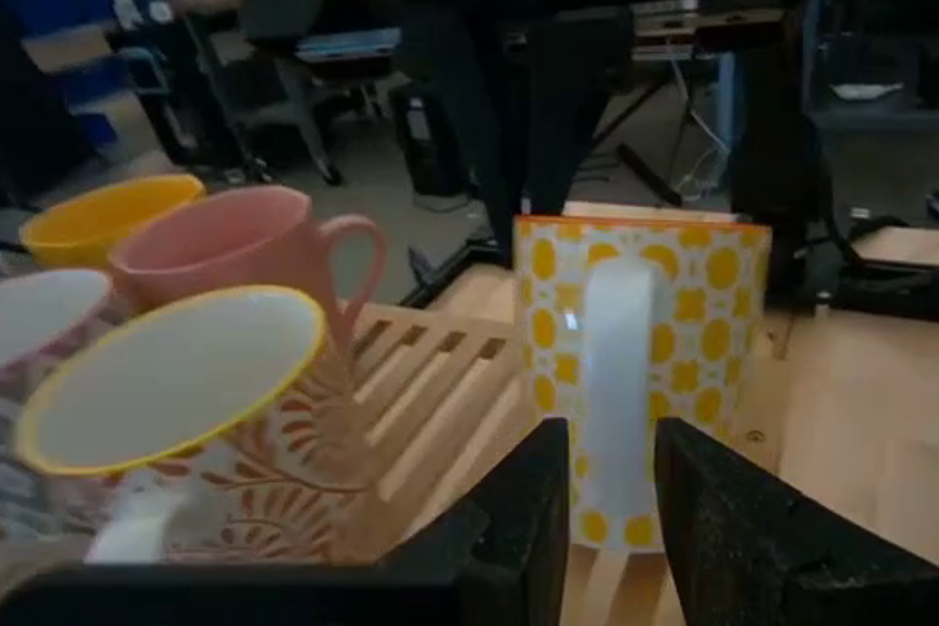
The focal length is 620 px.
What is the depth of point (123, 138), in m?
3.440
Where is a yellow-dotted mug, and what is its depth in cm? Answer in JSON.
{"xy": [641, 290], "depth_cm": 15.8}
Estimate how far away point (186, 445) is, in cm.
15.2
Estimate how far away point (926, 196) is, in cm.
242.6
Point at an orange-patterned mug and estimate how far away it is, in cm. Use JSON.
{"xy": [160, 416], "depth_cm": 19.3}
